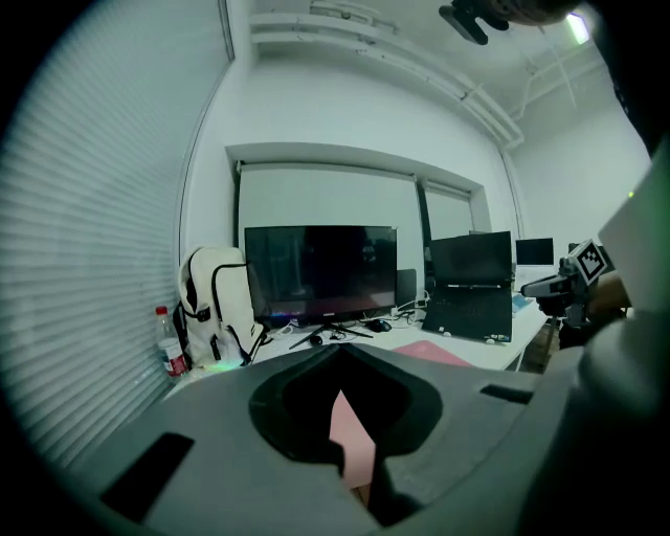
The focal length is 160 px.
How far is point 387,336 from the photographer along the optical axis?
60.9 centimetres

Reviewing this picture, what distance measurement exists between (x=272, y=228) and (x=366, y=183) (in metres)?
0.783

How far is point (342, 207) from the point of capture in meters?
0.984

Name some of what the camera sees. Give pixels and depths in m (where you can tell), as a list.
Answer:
- white backpack (214, 305): 0.371 m
- monitor (320, 275): 0.610 m
- bottle (170, 351)

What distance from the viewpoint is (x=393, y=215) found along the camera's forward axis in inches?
41.97

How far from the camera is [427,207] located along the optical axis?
120.1cm

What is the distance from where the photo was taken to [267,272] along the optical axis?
1.869 feet

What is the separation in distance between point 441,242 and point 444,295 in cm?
25.4

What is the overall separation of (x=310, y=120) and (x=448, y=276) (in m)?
1.210

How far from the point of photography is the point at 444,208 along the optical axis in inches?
49.22

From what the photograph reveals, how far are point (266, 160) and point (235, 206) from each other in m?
0.370

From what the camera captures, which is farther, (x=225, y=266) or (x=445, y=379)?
(x=225, y=266)

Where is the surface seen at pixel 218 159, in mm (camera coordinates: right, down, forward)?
(-619, -567, 633)

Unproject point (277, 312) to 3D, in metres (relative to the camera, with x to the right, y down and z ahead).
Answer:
(-0.223, 0.182, 0.587)

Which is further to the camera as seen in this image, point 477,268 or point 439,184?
point 439,184

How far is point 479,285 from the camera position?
0.565 meters

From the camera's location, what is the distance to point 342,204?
0.984 meters

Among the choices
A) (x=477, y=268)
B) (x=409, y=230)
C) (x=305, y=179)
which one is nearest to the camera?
(x=477, y=268)
